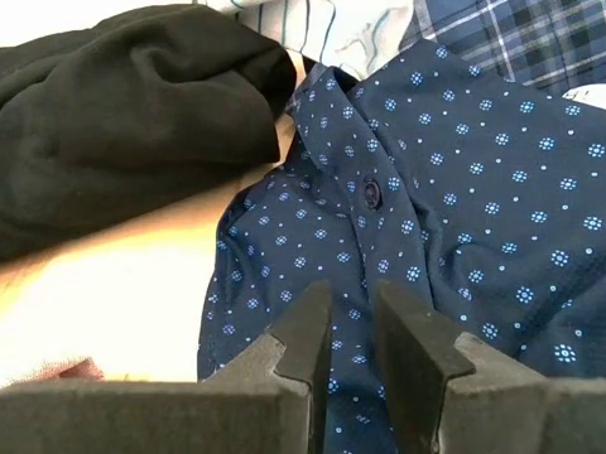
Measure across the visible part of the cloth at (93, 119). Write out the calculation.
Actual size: about 10.6 cm
Edge pixels: (65, 32), (125, 219)
Apparent size = sqrt((125 - 65)^2 + (219 - 32)^2) = 196 px
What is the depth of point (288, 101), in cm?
26.5
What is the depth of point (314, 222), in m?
0.184
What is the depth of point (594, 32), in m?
0.168
